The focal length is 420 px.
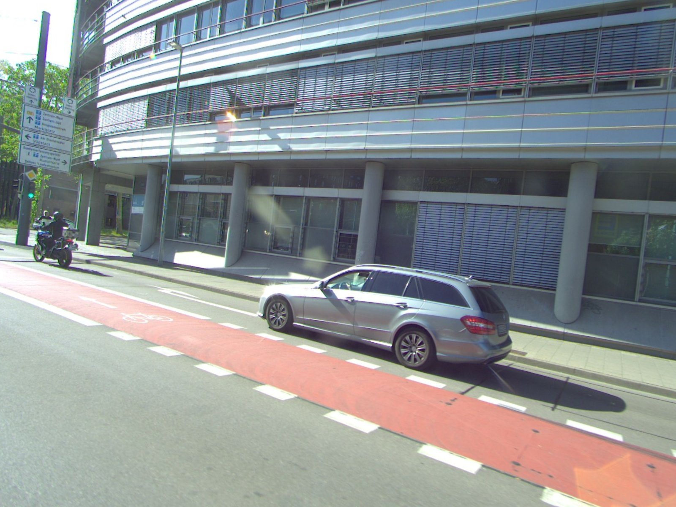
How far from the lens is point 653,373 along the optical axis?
7.49 meters

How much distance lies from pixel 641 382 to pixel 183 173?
18.8 meters

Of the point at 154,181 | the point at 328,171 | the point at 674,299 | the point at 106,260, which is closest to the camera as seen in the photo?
the point at 674,299

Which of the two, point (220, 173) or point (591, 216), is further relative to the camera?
point (220, 173)

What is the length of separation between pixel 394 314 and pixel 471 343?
127cm

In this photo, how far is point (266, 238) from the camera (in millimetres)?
16800

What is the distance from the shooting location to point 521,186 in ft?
38.2

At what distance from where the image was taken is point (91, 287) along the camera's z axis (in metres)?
10.8

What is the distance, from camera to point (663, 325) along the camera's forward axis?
9.30 m

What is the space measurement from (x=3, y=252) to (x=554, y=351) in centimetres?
2049

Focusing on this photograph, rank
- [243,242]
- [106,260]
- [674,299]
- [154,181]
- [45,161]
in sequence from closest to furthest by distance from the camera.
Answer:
[674,299], [243,242], [106,260], [154,181], [45,161]

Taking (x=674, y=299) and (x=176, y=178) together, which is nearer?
(x=674, y=299)

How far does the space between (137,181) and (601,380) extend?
81.5 ft

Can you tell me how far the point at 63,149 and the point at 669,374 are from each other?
89.0 ft

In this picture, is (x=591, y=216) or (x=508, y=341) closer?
(x=508, y=341)

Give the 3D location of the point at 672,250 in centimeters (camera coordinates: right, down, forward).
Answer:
(833, -7, 989)

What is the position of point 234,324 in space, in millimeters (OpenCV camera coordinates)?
(-2000, 1333, 8198)

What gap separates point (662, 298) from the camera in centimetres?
993

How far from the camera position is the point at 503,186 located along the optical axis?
11.8 meters

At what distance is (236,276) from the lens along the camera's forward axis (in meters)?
16.0

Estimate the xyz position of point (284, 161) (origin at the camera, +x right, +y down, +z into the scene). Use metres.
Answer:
(-1.89, -3.14, 15.03)

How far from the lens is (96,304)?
8529 millimetres

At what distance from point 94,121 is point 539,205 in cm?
2838
